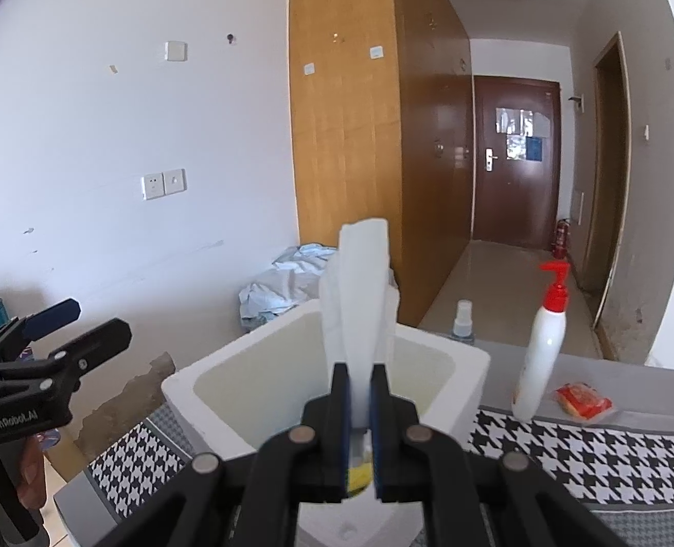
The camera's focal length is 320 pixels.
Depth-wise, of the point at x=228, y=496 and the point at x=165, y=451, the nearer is the point at x=228, y=496.
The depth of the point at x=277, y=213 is 61.3 inches.
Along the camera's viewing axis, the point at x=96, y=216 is 31.3 inches out.
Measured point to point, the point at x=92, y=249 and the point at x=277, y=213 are 36.6 inches apart.
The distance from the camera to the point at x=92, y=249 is 31.4 inches.
